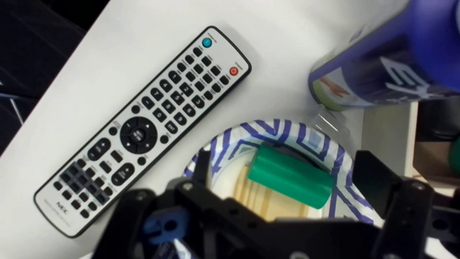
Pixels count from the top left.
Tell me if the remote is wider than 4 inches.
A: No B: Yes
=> A
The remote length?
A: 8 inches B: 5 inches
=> A
